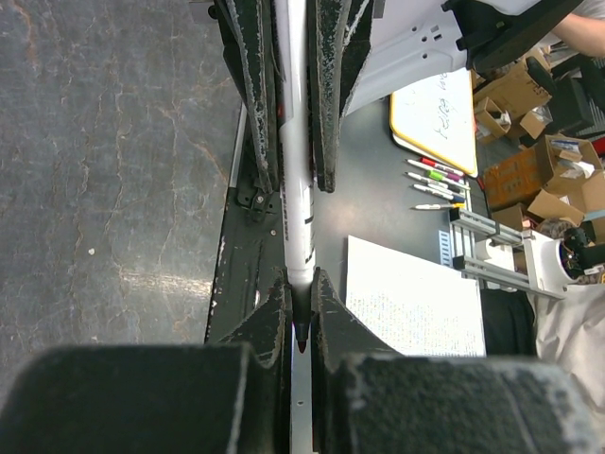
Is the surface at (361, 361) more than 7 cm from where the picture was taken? no
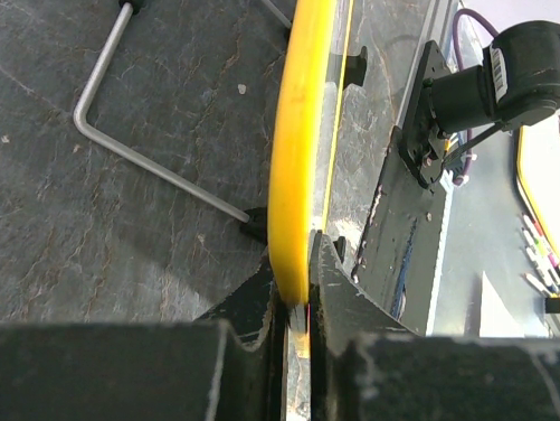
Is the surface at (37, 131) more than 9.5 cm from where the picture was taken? yes
